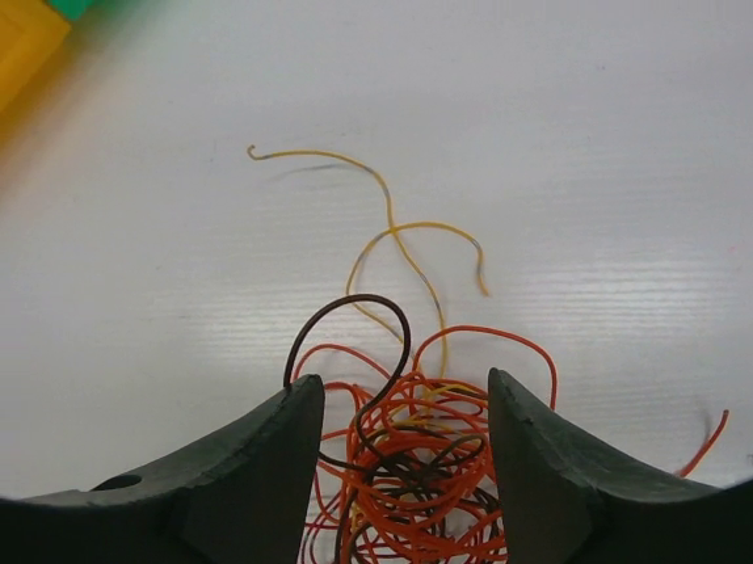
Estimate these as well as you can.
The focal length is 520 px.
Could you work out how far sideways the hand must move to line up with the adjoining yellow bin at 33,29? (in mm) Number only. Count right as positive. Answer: -167
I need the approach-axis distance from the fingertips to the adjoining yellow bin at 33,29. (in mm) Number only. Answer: 166
